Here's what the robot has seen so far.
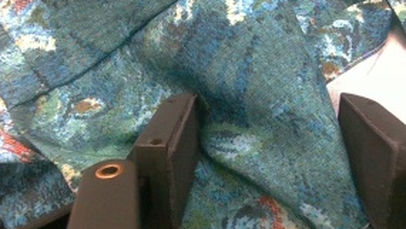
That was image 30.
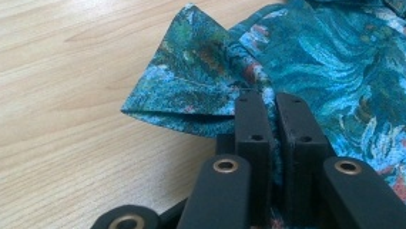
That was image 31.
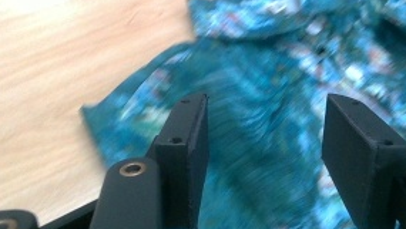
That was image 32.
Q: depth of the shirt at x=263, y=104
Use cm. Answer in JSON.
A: {"estimate_cm": 19.0}
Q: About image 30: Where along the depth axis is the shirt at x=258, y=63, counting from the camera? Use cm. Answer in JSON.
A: {"estimate_cm": 8.4}
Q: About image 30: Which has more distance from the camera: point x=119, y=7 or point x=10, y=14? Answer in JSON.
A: {"estimate": "point x=10, y=14"}
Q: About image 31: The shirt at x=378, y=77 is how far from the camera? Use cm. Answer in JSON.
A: {"estimate_cm": 17.5}
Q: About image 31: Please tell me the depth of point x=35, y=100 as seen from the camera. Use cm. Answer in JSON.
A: {"estimate_cm": 19.7}
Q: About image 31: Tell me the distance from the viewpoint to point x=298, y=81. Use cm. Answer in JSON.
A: {"estimate_cm": 17.3}
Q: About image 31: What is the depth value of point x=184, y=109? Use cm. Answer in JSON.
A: {"estimate_cm": 12.2}
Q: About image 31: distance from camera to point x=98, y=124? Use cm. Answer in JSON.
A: {"estimate_cm": 18.5}
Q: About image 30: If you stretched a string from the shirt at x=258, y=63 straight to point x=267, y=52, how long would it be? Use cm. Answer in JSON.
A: {"estimate_cm": 0.4}
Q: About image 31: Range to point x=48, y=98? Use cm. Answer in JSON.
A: {"estimate_cm": 19.7}
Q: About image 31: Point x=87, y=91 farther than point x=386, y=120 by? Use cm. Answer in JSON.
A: {"estimate_cm": 4.0}
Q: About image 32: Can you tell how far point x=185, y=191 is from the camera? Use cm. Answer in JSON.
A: {"estimate_cm": 7.8}
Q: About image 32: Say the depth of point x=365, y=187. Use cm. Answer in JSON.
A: {"estimate_cm": 7.3}
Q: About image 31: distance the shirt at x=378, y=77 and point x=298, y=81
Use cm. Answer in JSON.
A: {"estimate_cm": 5.1}
